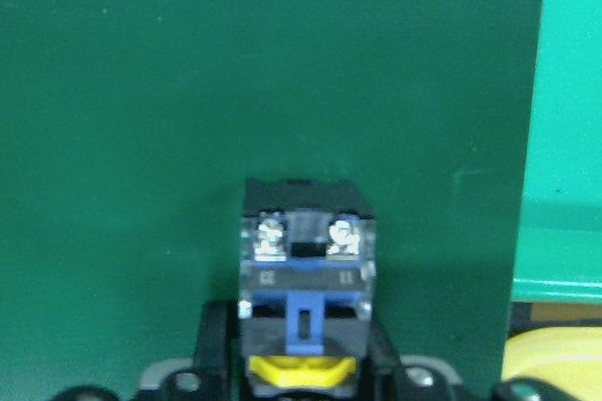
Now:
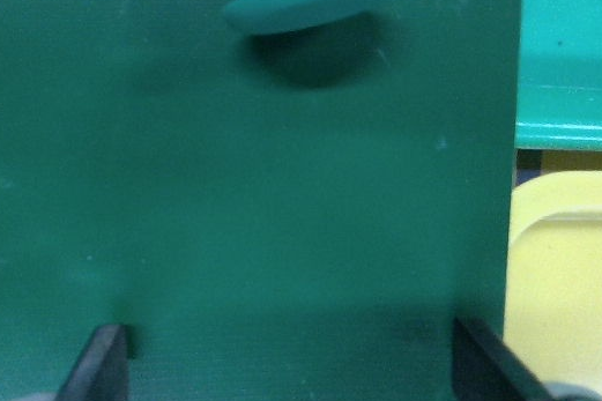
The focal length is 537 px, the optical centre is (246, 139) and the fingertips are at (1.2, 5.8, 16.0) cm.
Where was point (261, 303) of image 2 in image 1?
out of view
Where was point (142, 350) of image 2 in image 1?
out of view
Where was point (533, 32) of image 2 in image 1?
[534, 183]
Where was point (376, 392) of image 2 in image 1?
out of view
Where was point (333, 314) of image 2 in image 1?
out of view
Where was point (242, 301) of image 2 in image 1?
out of view
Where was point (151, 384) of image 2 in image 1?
out of view
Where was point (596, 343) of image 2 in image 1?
out of view
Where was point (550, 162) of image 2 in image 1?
[541, 314]
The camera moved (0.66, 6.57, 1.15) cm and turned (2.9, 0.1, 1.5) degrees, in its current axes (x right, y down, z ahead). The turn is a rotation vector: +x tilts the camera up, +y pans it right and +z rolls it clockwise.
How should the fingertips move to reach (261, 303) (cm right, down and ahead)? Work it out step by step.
Same point in image 1: out of view, so can't triangulate
Depth ≈ 14.0 cm
Right of the camera = (x − centre x) × depth ÷ focal length = (261 − 246) × 14.0 ÷ 537 = 0.4 cm
Down from the camera = (y − centre y) × depth ÷ focal length = (303 − 139) × 14.0 ÷ 537 = 4.3 cm
Offset = (right, down, depth) − fingertips = (0.4, 4.3, 14.0) − (1.2, 5.8, 16.0) = (-0.8, -1.5, -2.0) cm
Is that point where the fingertips would close? maybe
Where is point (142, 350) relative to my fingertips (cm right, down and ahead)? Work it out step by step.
Same point in image 1: out of view, so can't triangulate
Depth ≈ 14.1 cm
Right of the camera = (x − centre x) × depth ÷ focal length = (142 − 246) × 14.1 ÷ 537 = -2.7 cm
Down from the camera = (y − centre y) × depth ÷ focal length = (350 − 139) × 14.1 ÷ 537 = 5.5 cm
Offset = (right, down, depth) − fingertips = (-2.7, 5.5, 14.1) − (1.2, 5.8, 16.0) = (-3.9, -0.3, -1.9) cm
Is that point where the fingertips would close? maybe
